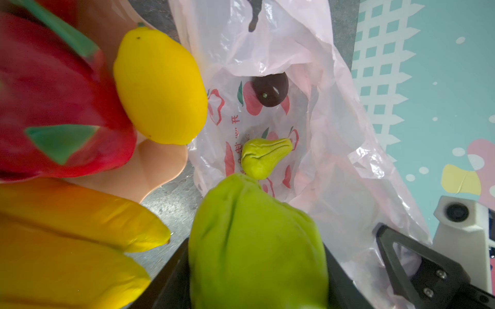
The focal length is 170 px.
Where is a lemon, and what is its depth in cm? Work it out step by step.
Pixel: (161, 90)
Edge pixels: (120, 100), (199, 73)
Apparent span = sqrt((199 - 120)^2 + (100 - 73)^2) = 83 px
Real span: about 5.9 cm
Distance from the camera = focal length * real span / apparent span = 170 * 5.9 / 83 = 12.1 cm
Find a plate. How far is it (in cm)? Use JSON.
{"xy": [161, 165], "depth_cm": 18.0}
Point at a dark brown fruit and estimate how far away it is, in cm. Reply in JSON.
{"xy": [270, 89], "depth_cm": 29.4}
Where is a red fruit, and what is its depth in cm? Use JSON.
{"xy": [53, 107], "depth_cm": 9.7}
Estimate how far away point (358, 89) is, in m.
0.626
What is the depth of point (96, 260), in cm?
11.1
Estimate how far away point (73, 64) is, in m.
0.108
